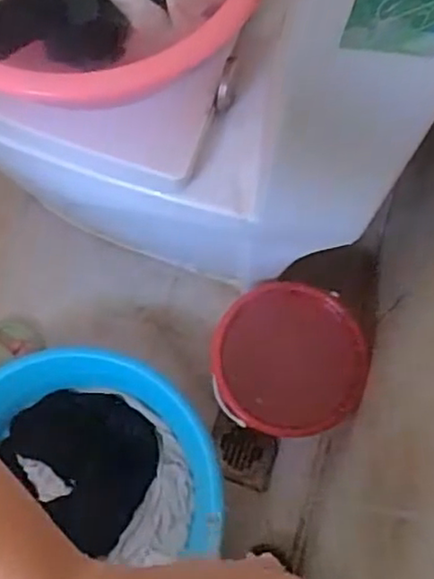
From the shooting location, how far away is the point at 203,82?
2.287 ft

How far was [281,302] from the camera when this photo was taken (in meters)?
0.930

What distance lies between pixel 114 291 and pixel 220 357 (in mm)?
291

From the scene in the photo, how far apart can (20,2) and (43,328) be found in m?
0.627

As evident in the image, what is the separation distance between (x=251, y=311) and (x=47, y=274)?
43.6 cm

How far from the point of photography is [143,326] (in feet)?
3.578

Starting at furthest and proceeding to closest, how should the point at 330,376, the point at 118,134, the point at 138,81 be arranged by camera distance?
the point at 330,376 > the point at 118,134 > the point at 138,81

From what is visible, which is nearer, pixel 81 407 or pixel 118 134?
pixel 118 134

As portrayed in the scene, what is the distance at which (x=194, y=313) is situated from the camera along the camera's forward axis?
1074 millimetres

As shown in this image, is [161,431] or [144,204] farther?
[161,431]

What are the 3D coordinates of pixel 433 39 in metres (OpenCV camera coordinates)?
(0.136, -0.157, 0.400)

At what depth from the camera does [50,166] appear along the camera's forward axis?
29.83 inches

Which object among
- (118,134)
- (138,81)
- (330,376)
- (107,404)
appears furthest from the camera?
(107,404)

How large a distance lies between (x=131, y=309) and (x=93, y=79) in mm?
580

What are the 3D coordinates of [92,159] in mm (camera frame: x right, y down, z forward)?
(-142, -149, 707)

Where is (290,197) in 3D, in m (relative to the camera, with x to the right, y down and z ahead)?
(0.078, -0.099, 0.678)

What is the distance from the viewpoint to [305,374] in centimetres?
93.4

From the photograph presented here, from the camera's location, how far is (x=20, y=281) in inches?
45.80

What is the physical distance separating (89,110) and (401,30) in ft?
1.255

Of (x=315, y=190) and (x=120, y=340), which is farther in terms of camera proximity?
(x=120, y=340)

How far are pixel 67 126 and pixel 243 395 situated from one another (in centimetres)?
47.6

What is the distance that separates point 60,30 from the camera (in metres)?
0.628

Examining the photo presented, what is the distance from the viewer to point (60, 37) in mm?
629
